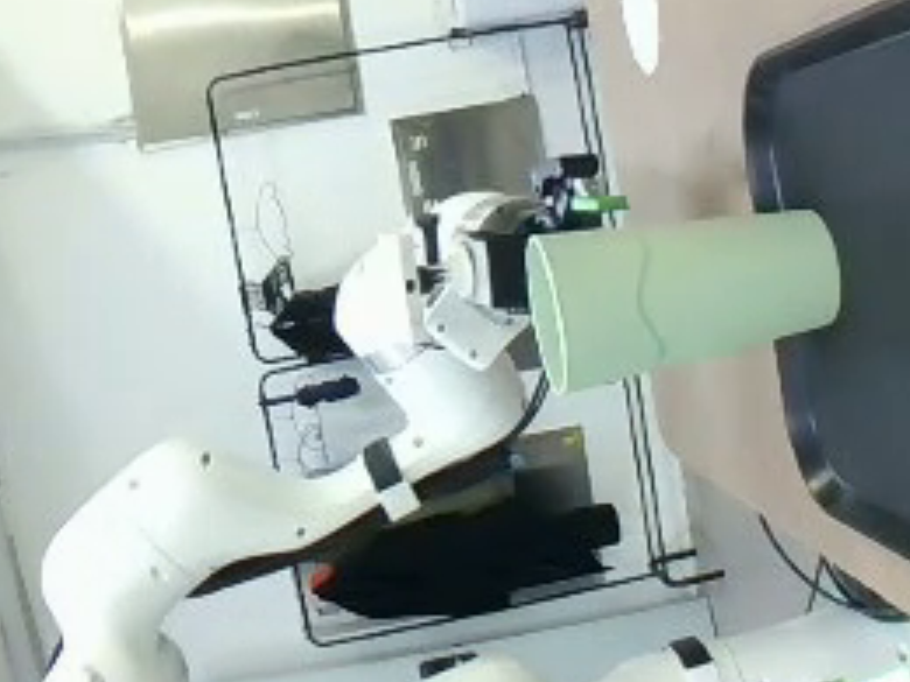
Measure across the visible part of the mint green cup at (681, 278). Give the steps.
Physical span ≈ 6.9 cm
Edges: (670, 230), (701, 359)
Apparent span = √((701 − 670)² + (359 − 230)²) = 133 px
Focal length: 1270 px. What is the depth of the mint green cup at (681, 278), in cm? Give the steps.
Depth = focal length × physical span ÷ apparent span = 1270 × 6.9 ÷ 133 = 65.9 cm
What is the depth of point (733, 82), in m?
0.77
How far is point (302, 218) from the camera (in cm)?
423.9
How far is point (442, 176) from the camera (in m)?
4.25
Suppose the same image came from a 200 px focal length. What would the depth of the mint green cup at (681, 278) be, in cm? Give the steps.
Depth = focal length × physical span ÷ apparent span = 200 × 6.9 ÷ 133 = 10.4 cm
